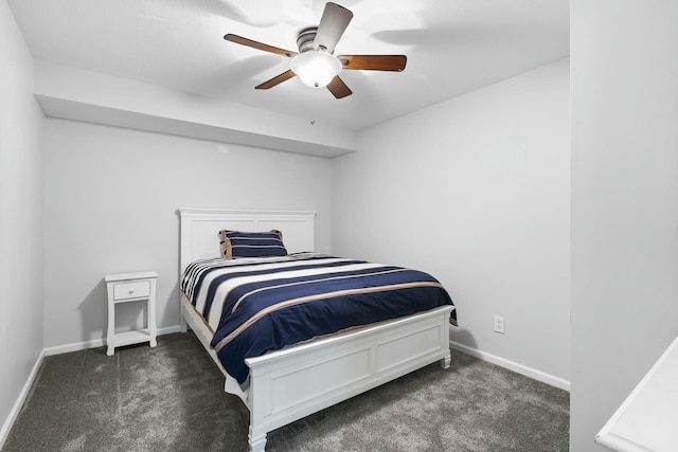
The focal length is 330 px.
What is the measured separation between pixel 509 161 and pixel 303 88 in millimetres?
1848

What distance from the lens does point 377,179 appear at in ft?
12.8

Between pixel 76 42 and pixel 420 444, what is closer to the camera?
pixel 420 444

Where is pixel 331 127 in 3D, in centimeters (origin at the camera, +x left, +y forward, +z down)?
(10, 398, -118)

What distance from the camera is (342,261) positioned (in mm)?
3176

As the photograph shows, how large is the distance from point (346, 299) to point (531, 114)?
1985 mm

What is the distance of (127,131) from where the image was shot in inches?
127

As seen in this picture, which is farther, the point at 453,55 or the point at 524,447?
the point at 453,55

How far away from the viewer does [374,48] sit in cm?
226

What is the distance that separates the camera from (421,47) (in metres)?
2.23

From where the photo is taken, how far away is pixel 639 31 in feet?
3.14

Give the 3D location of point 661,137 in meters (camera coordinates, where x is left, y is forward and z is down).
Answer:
(-0.90, 0.92, -0.25)

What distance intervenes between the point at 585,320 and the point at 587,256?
0.68 ft

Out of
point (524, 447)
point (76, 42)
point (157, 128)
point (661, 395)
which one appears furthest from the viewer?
point (157, 128)

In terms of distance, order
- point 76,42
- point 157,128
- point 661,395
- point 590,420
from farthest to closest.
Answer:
point 157,128 → point 76,42 → point 590,420 → point 661,395

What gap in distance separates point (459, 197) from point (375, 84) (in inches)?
49.2

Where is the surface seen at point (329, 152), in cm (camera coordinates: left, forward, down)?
(12, 434, -96)

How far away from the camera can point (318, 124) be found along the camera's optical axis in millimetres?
3877

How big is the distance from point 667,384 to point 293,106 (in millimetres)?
3354

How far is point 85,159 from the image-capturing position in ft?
9.98

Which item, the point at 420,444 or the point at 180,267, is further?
the point at 180,267

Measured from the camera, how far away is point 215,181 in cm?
374

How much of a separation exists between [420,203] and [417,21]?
5.81ft
